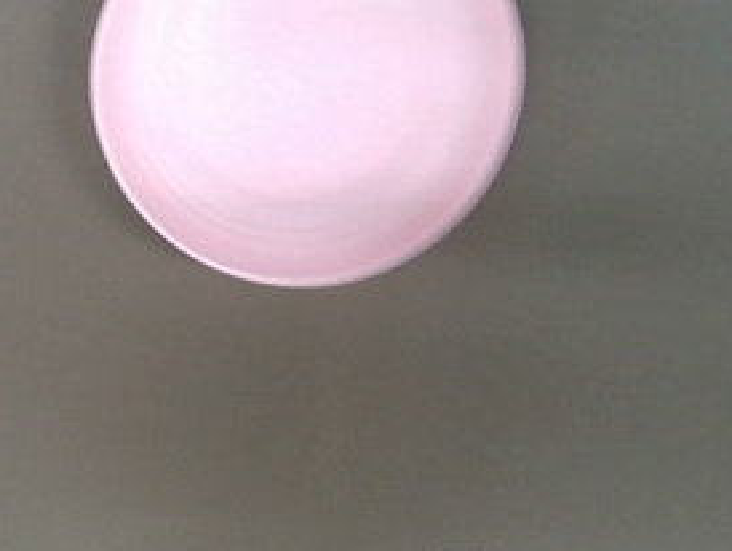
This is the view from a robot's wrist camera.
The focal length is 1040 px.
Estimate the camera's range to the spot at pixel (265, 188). The depth is 51.5 cm.
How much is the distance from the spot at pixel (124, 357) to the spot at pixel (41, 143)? It's about 12.3 cm.
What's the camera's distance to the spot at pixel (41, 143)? 49.5 cm from the camera.
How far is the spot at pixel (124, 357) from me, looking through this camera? Maybe 54.1 cm.
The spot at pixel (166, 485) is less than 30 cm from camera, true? No
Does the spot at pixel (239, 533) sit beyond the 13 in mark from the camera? Yes
